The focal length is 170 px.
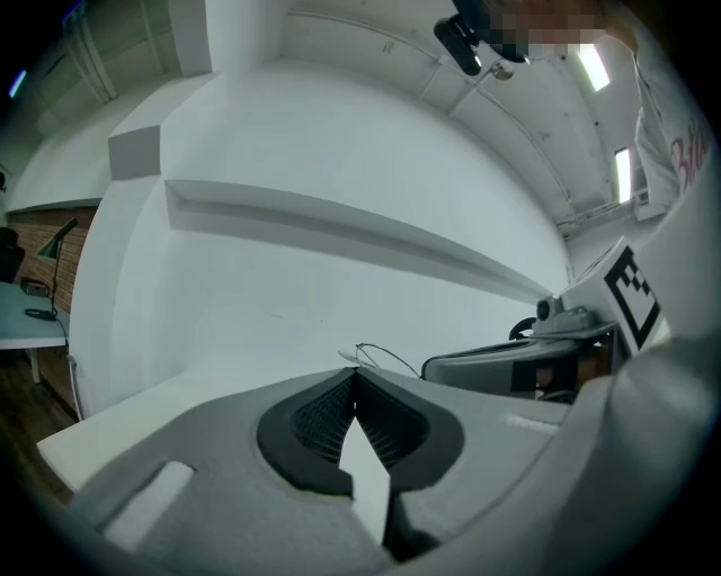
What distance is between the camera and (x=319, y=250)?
0.711 m

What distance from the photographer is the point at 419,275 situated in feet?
2.810

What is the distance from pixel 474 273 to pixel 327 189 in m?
1.030

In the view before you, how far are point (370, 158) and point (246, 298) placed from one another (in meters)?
0.831

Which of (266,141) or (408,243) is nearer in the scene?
(266,141)

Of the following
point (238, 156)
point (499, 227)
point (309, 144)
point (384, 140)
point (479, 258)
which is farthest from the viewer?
point (499, 227)

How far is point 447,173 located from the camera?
89.4cm

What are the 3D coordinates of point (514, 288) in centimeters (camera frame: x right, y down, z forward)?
(135.0, 2.2, 119.3)

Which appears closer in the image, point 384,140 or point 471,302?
point 384,140

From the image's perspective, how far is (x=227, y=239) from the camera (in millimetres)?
591

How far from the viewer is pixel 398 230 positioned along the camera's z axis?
0.741m

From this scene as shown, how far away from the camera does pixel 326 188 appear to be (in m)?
0.590

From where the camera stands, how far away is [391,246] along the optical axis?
82.8 cm

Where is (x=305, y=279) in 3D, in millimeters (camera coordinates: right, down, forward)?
(-223, -27, 674)

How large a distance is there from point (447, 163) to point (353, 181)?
2.606ft

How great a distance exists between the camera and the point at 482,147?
1.298 metres

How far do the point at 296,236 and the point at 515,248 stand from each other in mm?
1526

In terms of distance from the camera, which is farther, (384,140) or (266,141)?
(384,140)

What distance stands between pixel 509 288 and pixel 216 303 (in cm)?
192.1

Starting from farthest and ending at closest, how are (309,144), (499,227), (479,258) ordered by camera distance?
(499,227) → (479,258) → (309,144)

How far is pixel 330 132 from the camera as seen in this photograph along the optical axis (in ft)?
2.156

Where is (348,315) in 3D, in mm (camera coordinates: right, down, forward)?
(-50, 125, 705)

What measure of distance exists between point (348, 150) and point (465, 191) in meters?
0.785
